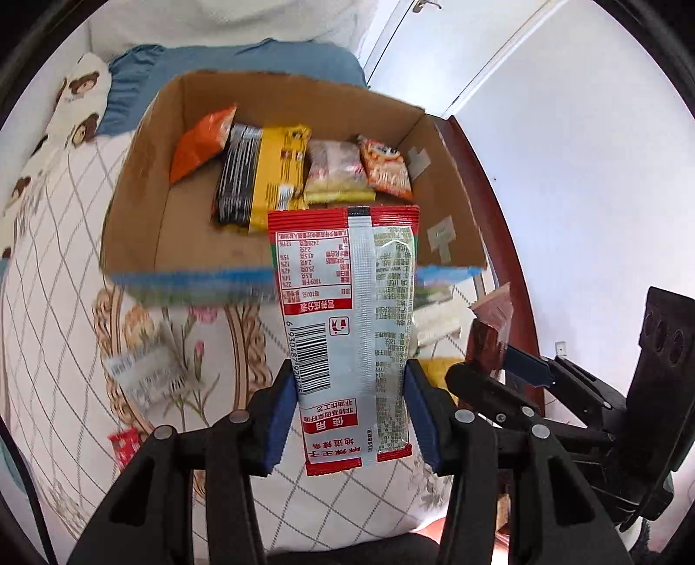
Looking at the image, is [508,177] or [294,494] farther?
[508,177]

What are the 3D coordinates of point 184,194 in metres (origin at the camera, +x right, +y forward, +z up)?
(-0.195, 0.256, 0.119)

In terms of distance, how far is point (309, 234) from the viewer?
0.109 meters

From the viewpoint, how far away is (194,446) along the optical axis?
0.071 m

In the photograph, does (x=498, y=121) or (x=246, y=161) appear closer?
(x=246, y=161)

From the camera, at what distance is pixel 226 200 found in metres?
0.262

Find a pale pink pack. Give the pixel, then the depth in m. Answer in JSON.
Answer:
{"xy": [333, 170], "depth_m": 0.316}

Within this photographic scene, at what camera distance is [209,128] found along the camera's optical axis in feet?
0.784

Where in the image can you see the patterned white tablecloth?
[57,390]

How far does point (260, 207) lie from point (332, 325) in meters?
0.211

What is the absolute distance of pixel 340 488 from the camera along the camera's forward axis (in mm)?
267

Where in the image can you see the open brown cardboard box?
(130, 182)

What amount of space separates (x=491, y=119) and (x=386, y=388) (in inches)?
86.46

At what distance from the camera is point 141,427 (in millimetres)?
200

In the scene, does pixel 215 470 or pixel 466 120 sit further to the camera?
pixel 466 120

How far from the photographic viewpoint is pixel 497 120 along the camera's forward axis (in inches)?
56.28

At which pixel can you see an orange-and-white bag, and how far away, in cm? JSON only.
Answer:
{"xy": [384, 168], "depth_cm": 34.6}

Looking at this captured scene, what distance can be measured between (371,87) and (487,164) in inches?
41.04

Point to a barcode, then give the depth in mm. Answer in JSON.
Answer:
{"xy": [310, 358], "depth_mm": 118}

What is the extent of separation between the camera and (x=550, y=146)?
1121 mm

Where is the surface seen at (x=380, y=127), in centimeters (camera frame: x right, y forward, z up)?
(4.5, 33.7, 24.8)

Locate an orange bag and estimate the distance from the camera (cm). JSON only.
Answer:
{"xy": [199, 148], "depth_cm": 24.2}

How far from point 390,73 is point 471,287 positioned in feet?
5.892
